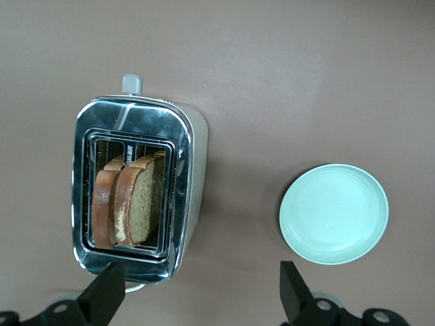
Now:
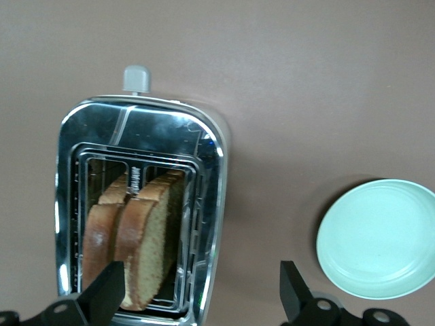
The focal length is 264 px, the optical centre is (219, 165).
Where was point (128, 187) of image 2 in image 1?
[124, 160]
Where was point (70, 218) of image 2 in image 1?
[82, 183]
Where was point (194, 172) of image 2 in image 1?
[171, 149]
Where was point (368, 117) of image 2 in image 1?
[319, 114]
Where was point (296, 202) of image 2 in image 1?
[263, 184]
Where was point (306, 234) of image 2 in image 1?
[272, 211]
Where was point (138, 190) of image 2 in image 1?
[131, 162]
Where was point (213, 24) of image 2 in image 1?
[194, 40]
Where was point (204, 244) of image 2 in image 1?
[179, 202]
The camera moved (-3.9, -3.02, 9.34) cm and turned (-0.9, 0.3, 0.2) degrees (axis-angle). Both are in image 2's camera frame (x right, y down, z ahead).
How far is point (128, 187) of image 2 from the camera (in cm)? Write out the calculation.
Match in image 1: (124, 160)
Lens distortion: small
Corrected for the turn = (124, 160) rotated by (0.9, -0.3, -0.2) degrees = (122, 156)
Shift in y = 156 − 187 = -31 px
Pixels from centre = 156 − 165 = -9 px
Depth = (focal length × move down − pixels from centre × move ahead) / shift = (264 × (-3.02) − (-9) × 9.34) / (-31) = (-797.28 − (-84.06)) / (-31) = -713.22 / (-31) = 23.0 cm
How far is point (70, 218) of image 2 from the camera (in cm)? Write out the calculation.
Match in image 1: (82, 183)
Lens distortion: small
Corrected for the turn = (82, 183) rotated by (0.9, -0.3, -0.2) degrees = (80, 179)
Shift in y = 179 − 218 = -39 px
Pixels from centre = 179 − 165 = 14 px
Depth = (focal length × move down − pixels from centre × move ahead) / shift = (264 × (-3.02) − 14 × 9.34) / (-39) = (-797.28 − 130.76) / (-39) = -928.04 / (-39) = 23.8 cm
